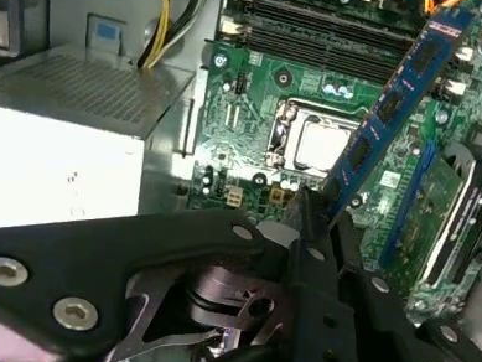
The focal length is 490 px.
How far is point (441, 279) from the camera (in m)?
0.407
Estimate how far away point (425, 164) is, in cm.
34.4
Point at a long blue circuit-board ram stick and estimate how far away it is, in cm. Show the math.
Pixel: (445, 30)
Edges: (329, 203), (460, 9)
Apparent span = sqrt((460 - 329)^2 + (203 - 9)^2) = 234 px
Actual span: about 6.8 cm
Distance from the camera = focal length * actual span / apparent span = 490 * 6.8 / 234 = 14.2 cm
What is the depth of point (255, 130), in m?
0.346
